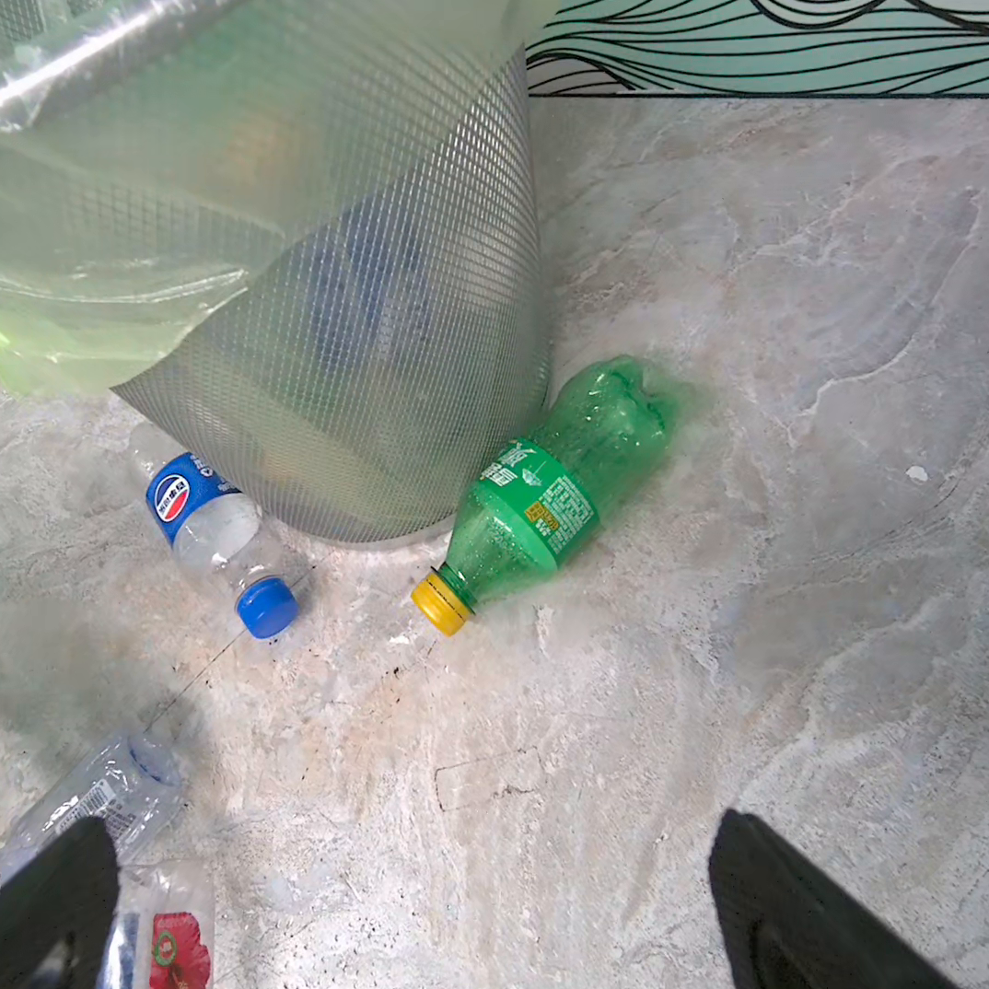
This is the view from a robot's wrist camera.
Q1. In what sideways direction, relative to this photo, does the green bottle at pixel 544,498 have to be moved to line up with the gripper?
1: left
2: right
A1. 1

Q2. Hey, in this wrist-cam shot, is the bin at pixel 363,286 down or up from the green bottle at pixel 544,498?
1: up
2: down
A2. 1

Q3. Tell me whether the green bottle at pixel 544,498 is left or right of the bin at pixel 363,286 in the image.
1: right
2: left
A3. 1

